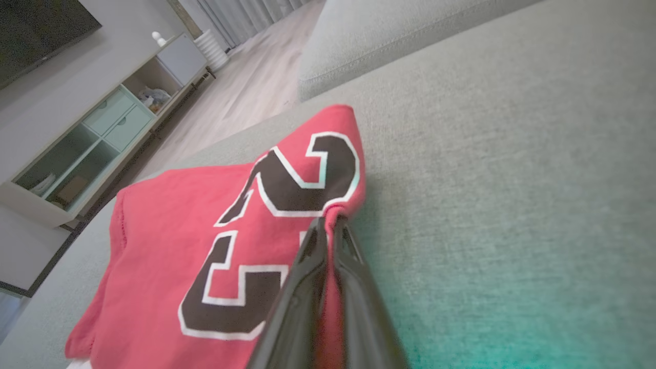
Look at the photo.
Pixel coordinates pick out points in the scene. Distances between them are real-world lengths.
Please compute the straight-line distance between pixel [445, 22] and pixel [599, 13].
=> 23.1 centimeters.
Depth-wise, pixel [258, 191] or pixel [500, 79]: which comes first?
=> Pixel [258, 191].
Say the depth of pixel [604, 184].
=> 8.6 centimeters.
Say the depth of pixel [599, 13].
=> 14.4 centimeters.
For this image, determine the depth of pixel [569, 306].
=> 7.2 centimeters.
